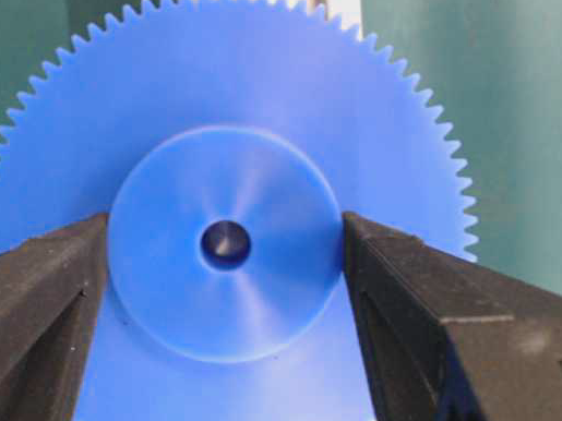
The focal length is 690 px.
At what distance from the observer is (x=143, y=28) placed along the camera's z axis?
152mm

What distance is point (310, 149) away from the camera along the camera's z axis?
157mm

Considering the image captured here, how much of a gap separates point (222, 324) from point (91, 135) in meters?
0.052

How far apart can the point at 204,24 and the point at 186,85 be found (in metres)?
0.014

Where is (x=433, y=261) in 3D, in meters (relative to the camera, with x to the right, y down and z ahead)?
(0.027, 0.009, 0.125)

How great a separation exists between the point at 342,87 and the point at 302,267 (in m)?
0.041

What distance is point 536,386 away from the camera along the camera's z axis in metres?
0.092

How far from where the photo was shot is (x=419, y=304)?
109mm

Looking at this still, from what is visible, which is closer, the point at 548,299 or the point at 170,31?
the point at 548,299

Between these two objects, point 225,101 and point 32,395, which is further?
point 225,101

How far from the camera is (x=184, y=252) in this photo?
15.2 centimetres

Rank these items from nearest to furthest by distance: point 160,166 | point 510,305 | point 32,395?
point 510,305
point 32,395
point 160,166

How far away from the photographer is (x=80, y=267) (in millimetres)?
136

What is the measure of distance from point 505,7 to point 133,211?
13.5cm

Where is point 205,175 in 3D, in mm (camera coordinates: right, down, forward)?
(-16, -8, 149)

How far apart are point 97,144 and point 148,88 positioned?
0.017m

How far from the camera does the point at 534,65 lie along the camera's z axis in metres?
0.211

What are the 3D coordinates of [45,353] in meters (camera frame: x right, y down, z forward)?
(-0.045, 0.028, 0.131)

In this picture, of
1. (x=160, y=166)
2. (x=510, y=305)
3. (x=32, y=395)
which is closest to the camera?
(x=510, y=305)

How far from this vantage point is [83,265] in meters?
0.137

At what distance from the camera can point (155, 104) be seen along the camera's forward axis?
0.507 ft

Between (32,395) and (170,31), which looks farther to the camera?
(170,31)

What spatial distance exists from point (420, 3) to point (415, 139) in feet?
0.260
